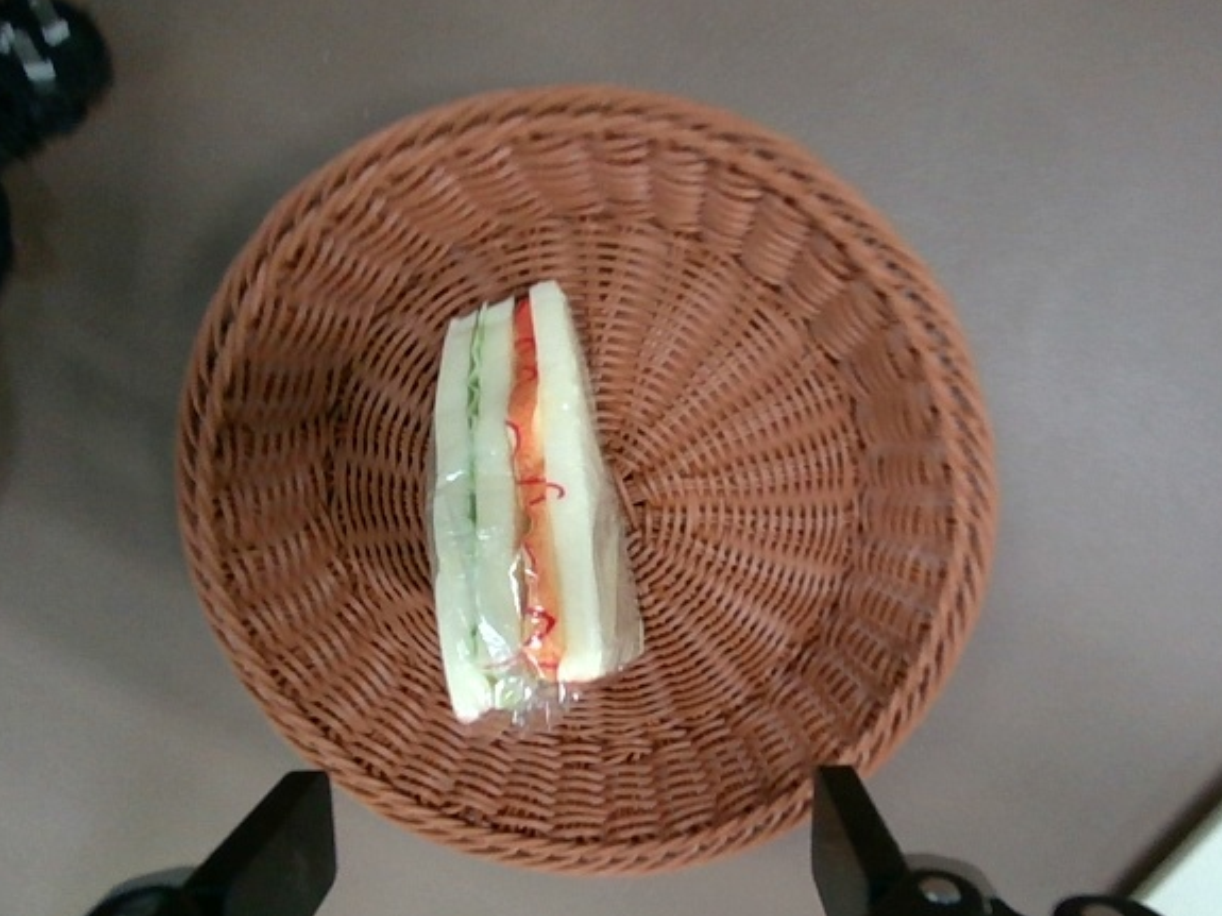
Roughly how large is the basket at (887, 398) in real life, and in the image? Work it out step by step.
Physical size: about 29.2 cm
Opposite edges: (179, 480), (995, 480)
Size in pixels = 995 - 179 = 816 px
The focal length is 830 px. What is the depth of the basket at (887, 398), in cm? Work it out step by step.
Distance = focal length * physical size / size in pixels = 830 * 29.2 / 816 = 29.7 cm
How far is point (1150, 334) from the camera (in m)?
0.331
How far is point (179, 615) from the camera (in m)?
0.368
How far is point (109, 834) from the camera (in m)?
0.399
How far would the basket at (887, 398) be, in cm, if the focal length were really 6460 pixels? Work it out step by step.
Distance = focal length * physical size / size in pixels = 6460 * 29.2 / 816 = 231.2 cm
